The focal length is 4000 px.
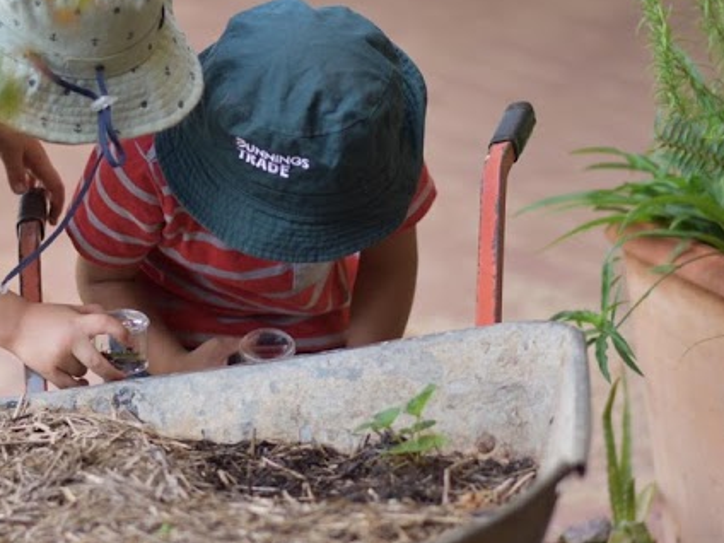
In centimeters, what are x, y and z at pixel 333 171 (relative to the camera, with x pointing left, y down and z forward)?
(3, -12, 485)

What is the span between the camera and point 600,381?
28.0 ft

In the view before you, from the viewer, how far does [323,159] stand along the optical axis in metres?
4.84

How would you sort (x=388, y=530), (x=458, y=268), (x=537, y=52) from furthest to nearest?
1. (x=537, y=52)
2. (x=458, y=268)
3. (x=388, y=530)

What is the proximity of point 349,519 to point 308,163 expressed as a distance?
0.95 metres

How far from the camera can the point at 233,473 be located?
172 inches

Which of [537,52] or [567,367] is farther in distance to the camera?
[537,52]

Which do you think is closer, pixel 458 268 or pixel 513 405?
pixel 513 405

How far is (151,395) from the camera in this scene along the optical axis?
4594mm

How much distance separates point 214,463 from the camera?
4411 millimetres

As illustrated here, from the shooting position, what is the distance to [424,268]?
390 inches

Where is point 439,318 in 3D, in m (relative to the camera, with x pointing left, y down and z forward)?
(-0.18, 0.11, 9.23)

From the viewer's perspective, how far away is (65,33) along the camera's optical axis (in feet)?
14.7

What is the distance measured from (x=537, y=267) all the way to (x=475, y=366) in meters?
5.41

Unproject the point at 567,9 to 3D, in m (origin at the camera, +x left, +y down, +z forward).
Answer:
(-0.71, -0.91, 13.84)

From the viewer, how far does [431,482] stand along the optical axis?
424 cm

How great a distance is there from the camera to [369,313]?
5739 mm

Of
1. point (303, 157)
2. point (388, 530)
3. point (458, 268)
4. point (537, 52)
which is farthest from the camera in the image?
point (537, 52)

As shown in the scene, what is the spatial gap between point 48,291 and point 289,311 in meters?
4.18

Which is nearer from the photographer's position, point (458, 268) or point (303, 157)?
point (303, 157)

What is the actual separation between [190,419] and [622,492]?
1904 mm

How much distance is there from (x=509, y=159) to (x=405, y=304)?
90 cm

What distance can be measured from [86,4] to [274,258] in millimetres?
740
